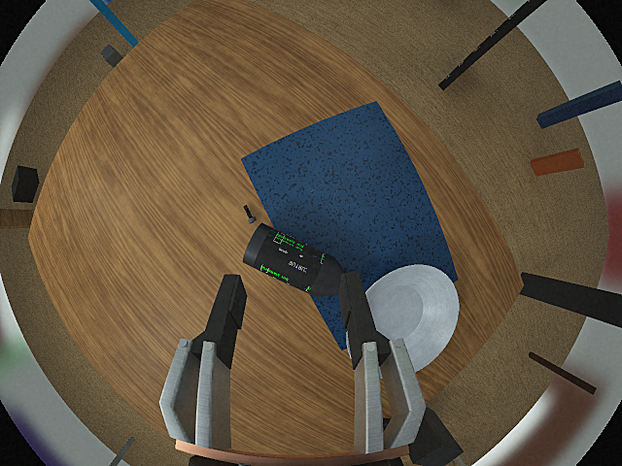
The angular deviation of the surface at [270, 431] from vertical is 90 degrees.
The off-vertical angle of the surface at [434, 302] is 44 degrees.
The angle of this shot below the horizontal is 87 degrees.
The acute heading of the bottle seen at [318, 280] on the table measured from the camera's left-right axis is 26 degrees.
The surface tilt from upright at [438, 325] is 40 degrees.
